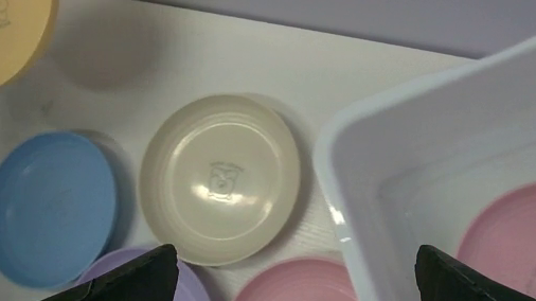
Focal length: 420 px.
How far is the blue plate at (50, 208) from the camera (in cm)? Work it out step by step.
Physical size ≈ 19.9 cm
Edge pixels: (49, 133), (49, 287)
Apparent size = 287 − 133 = 154 px
Depth = focal length × physical size / apparent size = 420 × 19.9 / 154 = 54.3 cm
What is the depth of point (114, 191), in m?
0.509
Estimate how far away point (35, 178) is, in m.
0.547
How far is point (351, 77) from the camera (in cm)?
47.6
